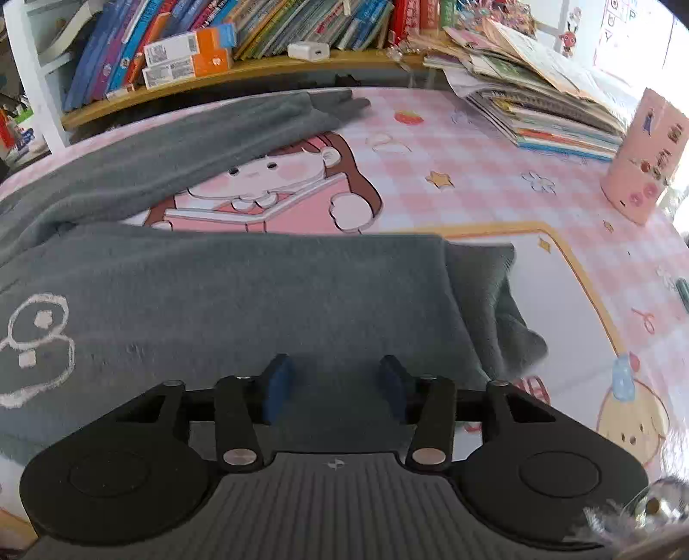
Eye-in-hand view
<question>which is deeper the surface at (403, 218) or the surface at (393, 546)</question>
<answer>surface at (403, 218)</answer>
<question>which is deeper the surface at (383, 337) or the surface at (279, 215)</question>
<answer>surface at (279, 215)</answer>
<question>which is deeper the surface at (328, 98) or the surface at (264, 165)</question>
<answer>surface at (328, 98)</answer>
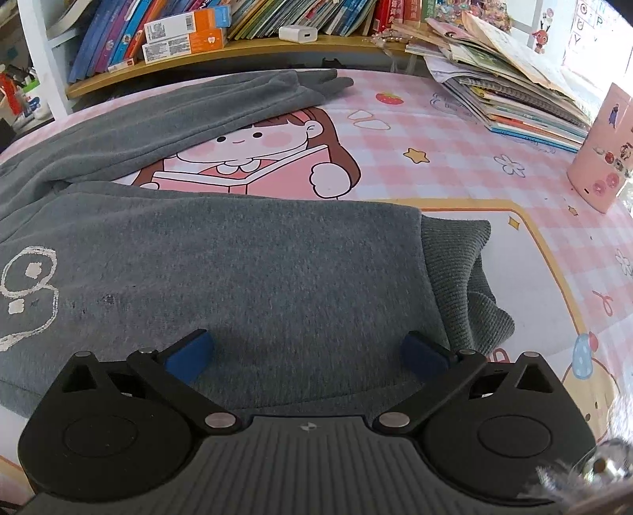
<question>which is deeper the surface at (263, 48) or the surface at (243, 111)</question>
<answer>surface at (263, 48)</answer>
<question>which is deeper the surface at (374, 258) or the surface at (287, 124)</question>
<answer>surface at (287, 124)</answer>
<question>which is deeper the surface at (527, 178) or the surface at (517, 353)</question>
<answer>surface at (527, 178)</answer>
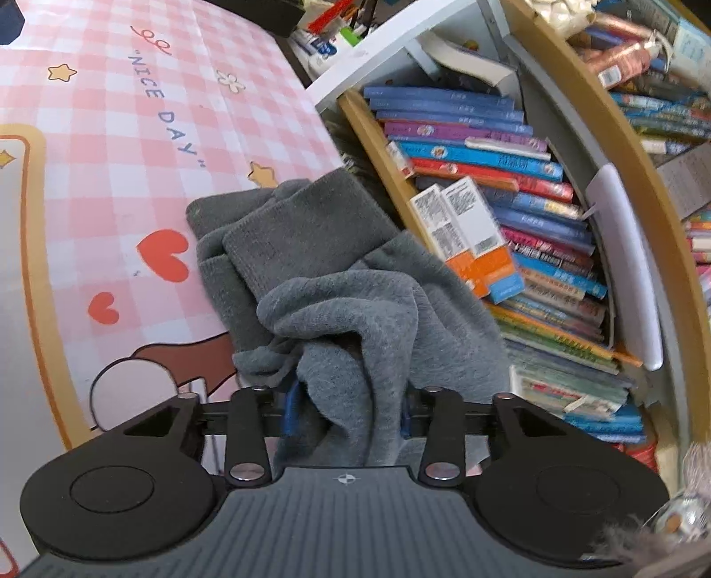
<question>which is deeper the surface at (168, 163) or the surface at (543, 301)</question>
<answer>surface at (543, 301)</answer>
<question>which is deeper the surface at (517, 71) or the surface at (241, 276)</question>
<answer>surface at (517, 71)</answer>
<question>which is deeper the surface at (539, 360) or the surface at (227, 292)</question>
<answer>surface at (539, 360)</answer>
